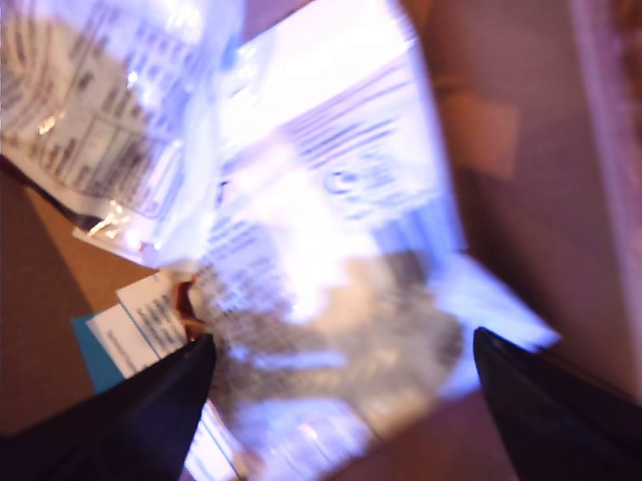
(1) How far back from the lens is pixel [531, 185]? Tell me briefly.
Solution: Around 14 centimetres.
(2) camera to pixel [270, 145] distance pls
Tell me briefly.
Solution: Depth: 11 centimetres.
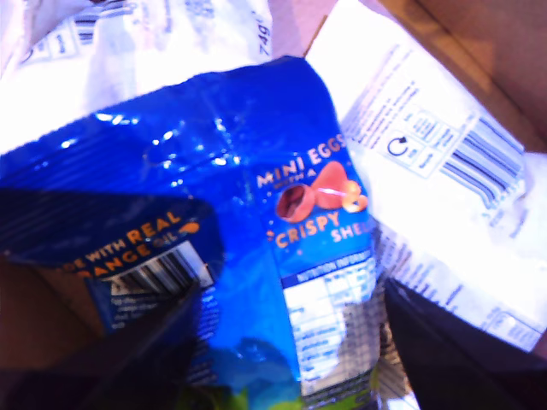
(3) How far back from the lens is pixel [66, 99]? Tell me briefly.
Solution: Around 11 centimetres.
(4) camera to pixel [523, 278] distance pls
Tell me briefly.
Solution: Depth: 13 centimetres.
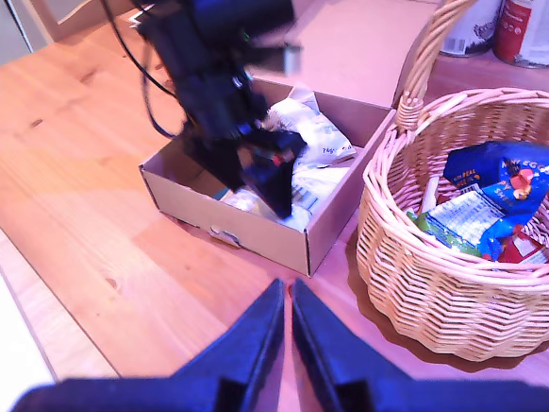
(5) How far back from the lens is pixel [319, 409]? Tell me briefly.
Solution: Around 9 centimetres.
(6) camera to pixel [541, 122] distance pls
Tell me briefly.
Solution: Depth: 37 centimetres.
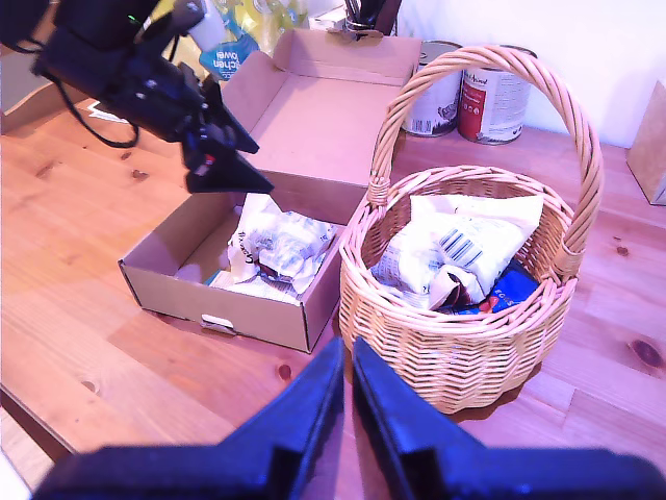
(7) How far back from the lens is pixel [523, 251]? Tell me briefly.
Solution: Around 48 centimetres.
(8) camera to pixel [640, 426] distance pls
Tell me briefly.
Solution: Depth: 38 centimetres.
